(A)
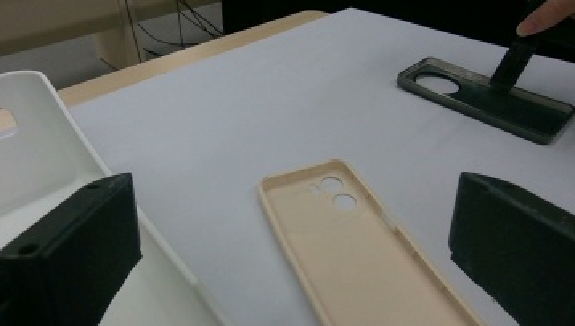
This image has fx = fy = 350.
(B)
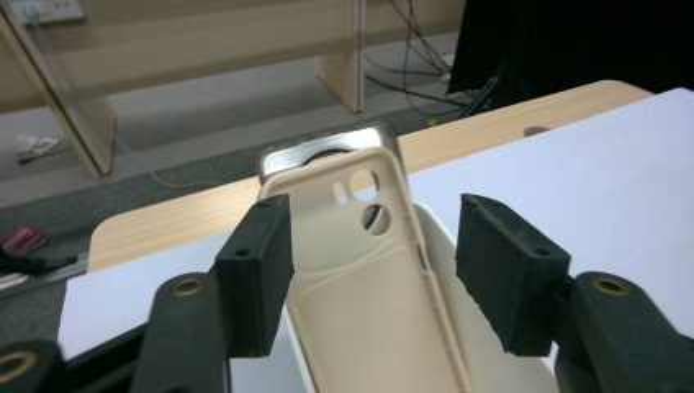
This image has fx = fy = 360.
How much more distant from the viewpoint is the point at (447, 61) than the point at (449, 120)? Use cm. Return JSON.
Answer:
{"result_cm": 27.6}
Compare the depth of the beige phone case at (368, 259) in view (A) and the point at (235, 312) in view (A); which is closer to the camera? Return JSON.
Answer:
{"result": "point at (235, 312) in view (A)"}
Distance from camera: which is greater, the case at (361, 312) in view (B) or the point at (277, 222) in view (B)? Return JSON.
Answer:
{"result": "case at (361, 312) in view (B)"}
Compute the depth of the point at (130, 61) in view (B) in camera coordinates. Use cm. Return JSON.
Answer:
{"result_cm": 132.8}
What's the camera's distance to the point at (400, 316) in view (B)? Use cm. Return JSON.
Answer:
{"result_cm": 19.9}
